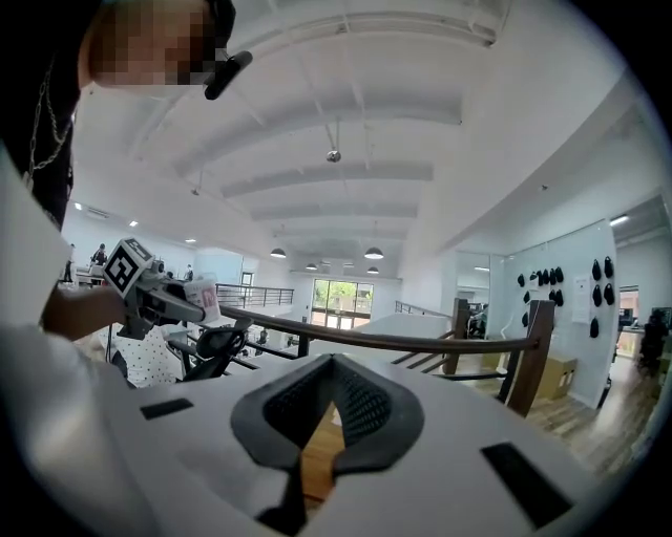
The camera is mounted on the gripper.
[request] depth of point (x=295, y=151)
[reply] around 2.50m
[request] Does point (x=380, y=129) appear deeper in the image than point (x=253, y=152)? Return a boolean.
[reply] false
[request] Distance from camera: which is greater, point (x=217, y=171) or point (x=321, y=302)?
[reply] point (x=321, y=302)
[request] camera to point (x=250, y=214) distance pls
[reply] around 4.81m
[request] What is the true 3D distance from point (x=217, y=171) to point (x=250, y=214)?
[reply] around 1.99m
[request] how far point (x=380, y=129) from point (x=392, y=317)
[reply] around 2.85m
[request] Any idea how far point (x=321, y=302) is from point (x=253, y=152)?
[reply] around 5.05m
